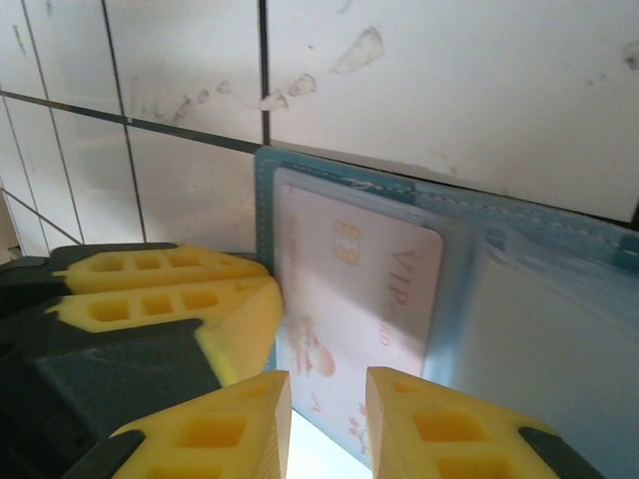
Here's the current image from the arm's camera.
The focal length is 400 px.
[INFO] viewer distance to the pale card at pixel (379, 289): 10.9 cm
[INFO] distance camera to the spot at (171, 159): 17.0 cm
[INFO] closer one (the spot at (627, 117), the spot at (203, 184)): The spot at (627, 117)
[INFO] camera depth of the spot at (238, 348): 11.3 cm
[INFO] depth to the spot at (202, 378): 10.6 cm
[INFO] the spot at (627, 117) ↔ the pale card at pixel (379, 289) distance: 6.5 cm
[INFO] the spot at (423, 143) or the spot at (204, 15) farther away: The spot at (204, 15)
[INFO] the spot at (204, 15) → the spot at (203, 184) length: 6.1 cm
